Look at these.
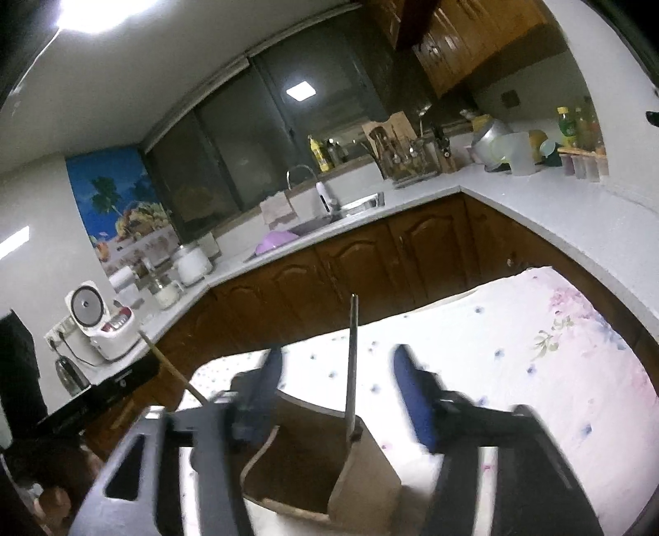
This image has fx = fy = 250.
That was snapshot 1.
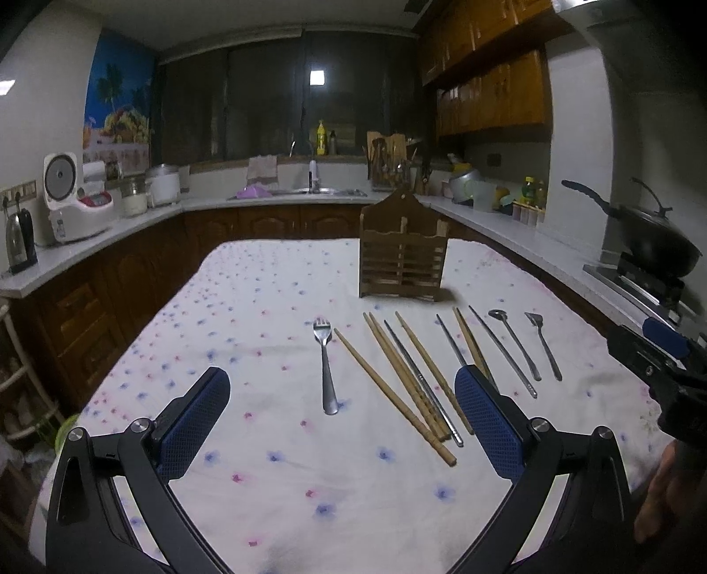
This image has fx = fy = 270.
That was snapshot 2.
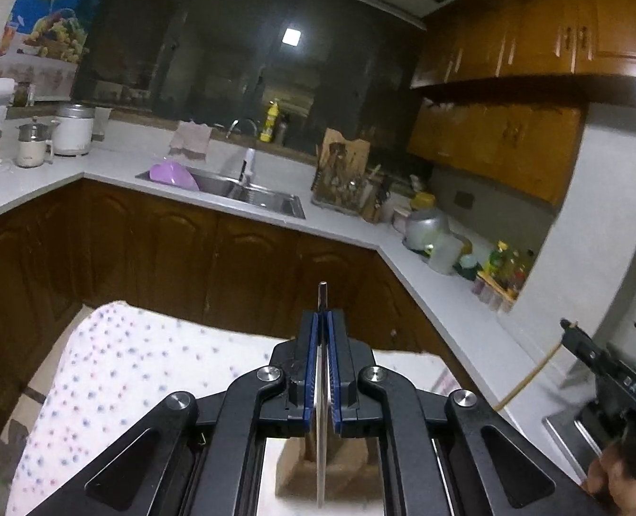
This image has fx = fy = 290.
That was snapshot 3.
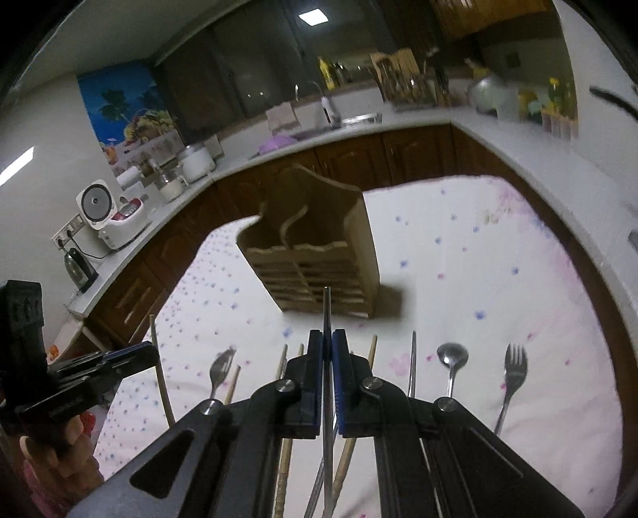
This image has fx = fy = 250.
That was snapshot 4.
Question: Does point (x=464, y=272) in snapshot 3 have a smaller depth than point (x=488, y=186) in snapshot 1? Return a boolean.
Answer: False

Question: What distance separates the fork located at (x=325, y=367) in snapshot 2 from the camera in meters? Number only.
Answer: 0.31

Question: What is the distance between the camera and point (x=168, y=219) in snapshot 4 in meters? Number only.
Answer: 1.09

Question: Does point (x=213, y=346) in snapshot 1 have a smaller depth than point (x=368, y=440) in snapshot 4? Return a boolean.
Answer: False

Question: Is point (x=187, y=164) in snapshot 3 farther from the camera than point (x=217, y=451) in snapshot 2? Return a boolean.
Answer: True

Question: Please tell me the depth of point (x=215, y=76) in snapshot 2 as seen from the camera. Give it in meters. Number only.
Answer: 1.58

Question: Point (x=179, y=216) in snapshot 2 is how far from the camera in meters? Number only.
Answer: 1.35

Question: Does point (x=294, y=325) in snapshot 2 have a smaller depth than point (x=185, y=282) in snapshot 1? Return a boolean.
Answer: True

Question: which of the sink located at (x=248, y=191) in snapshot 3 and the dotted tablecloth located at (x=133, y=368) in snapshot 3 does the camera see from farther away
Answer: sink

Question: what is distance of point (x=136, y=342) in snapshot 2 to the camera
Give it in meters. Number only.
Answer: 0.32

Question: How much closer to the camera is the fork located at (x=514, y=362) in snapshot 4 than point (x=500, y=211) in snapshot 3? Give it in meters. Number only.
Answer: 1.09

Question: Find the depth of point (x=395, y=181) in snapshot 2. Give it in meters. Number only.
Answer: 1.72

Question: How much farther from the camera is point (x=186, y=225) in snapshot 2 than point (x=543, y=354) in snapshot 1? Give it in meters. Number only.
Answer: 1.18

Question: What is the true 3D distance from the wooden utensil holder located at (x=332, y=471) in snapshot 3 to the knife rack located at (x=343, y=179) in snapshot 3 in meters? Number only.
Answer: 1.46

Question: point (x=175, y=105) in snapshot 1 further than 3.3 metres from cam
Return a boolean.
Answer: False

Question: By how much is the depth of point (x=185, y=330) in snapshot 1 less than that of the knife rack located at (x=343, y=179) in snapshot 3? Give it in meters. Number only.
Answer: 0.41

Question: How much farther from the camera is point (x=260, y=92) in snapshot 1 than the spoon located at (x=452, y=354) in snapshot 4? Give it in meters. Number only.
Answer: 1.23

